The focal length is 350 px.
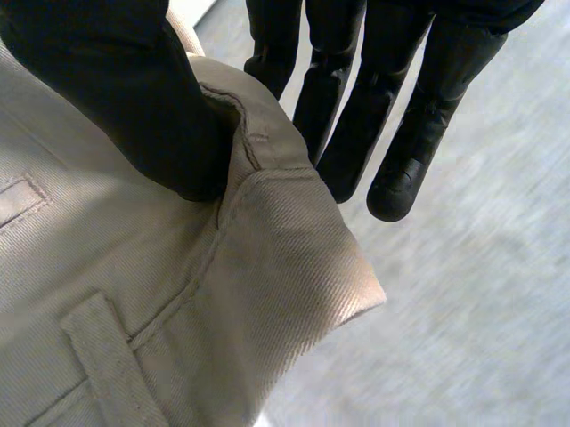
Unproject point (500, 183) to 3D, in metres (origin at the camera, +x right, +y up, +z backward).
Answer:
(0.379, 0.047, -0.605)

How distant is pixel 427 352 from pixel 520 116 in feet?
1.460

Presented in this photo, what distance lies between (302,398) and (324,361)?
8.7 centimetres

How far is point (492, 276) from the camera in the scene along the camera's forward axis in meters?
0.589

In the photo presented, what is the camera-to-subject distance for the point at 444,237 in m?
0.626

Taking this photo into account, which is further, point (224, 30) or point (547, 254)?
point (224, 30)

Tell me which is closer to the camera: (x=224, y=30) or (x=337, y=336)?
(x=337, y=336)

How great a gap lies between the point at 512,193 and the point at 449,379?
33.5 centimetres

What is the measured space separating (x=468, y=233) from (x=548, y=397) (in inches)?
10.74

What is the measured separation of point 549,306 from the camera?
0.554 meters

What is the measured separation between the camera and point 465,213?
0.619 m

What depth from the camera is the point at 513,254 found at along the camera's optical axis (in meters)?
0.582

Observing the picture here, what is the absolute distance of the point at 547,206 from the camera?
574 millimetres

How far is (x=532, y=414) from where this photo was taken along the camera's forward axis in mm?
543

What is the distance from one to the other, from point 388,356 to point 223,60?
76.5 centimetres

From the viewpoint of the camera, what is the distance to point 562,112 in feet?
1.921

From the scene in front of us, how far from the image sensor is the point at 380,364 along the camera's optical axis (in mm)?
635

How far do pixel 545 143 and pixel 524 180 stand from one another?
70 mm

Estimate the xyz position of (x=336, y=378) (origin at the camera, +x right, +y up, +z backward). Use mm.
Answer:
(103, -318, -661)

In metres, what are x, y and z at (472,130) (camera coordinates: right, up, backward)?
(0.347, 0.146, -0.635)

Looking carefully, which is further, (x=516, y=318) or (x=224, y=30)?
(x=224, y=30)
